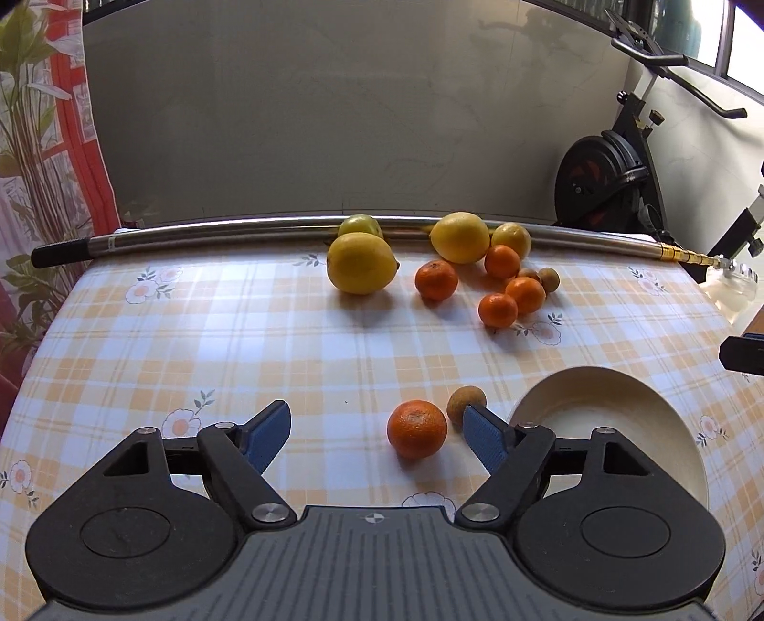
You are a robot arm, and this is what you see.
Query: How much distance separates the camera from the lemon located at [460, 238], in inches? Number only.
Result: 13.7
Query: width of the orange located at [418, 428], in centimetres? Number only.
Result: 3.7
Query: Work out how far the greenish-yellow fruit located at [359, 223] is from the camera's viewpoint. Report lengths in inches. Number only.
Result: 13.6
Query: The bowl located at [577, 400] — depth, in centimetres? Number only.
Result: 24.9
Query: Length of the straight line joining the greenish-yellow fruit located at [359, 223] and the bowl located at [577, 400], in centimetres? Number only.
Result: 25.8
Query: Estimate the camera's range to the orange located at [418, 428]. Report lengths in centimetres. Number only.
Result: 20.7
